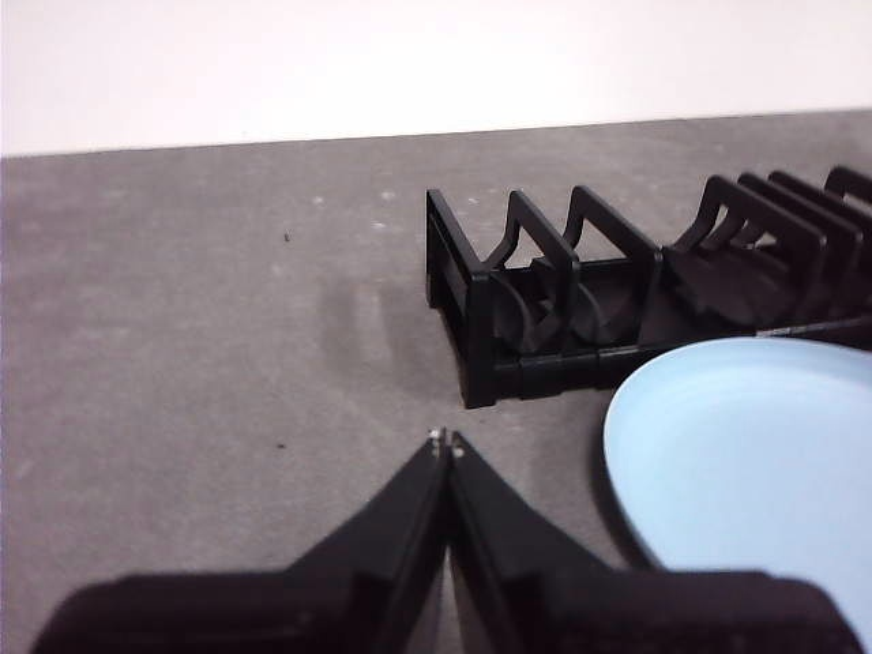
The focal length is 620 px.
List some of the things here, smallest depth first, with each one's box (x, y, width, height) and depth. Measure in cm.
light blue plate: [605, 338, 267, 315], 30.0 cm
black dish rack: [426, 166, 446, 243], 40.5 cm

